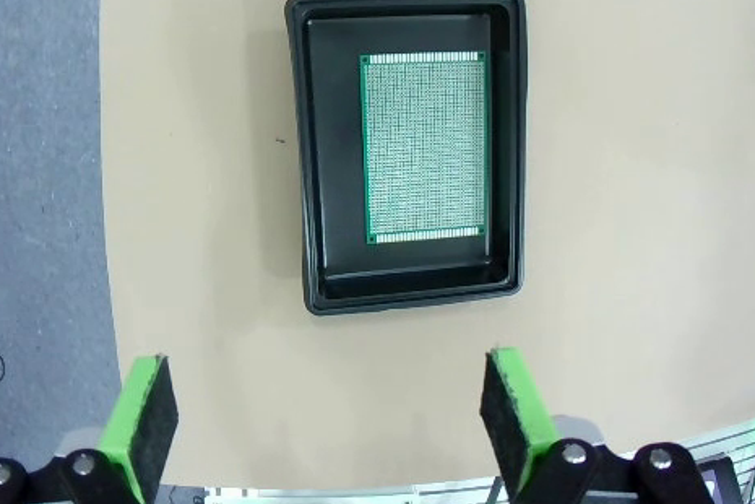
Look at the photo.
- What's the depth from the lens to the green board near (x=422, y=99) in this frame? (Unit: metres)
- About 0.353m
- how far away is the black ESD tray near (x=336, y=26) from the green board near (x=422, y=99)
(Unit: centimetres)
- About 6.9cm
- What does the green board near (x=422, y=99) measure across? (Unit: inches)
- About 3.1in
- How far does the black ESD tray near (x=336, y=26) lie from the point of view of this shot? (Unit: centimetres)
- About 33.7cm
